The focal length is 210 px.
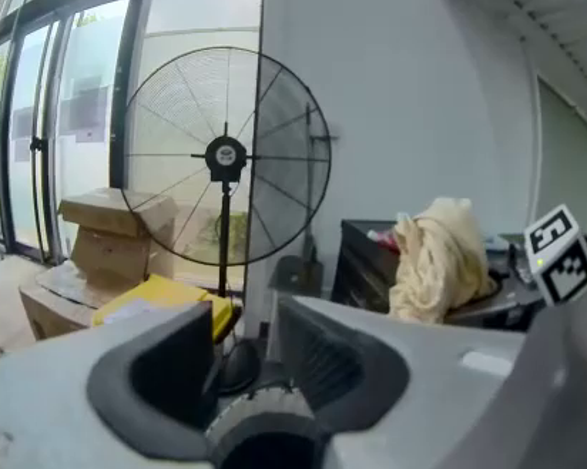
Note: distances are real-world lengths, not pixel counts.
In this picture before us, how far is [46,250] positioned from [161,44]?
1.987 m

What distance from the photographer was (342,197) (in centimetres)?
109.7

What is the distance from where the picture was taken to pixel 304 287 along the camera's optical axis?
97.1 centimetres

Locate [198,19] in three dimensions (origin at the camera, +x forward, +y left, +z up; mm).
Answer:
(897, 553, 1436)

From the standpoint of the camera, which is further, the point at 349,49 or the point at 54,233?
the point at 54,233

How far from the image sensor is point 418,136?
107.0cm

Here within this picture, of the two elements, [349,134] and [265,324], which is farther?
[265,324]

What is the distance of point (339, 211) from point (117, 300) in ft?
3.411

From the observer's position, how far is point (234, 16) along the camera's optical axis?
93.7 centimetres

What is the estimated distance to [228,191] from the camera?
77.5cm

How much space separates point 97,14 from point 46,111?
91.8 centimetres

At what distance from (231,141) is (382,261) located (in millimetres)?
591

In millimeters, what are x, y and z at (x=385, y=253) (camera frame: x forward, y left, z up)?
(575, -241, -52)

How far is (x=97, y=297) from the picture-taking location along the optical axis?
623mm

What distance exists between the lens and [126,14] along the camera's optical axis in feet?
2.315

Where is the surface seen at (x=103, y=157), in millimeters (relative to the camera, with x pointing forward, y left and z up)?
(1046, 1304, 502)

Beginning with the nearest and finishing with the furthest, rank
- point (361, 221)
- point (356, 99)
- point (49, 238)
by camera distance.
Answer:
point (361, 221), point (356, 99), point (49, 238)

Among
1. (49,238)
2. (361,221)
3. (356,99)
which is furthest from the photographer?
(49,238)

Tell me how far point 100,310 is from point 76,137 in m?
1.427

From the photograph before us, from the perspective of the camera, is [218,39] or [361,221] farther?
[218,39]

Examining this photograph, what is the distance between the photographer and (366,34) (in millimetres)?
851

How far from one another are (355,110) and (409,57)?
0.496m

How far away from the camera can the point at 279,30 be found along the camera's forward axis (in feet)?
2.533
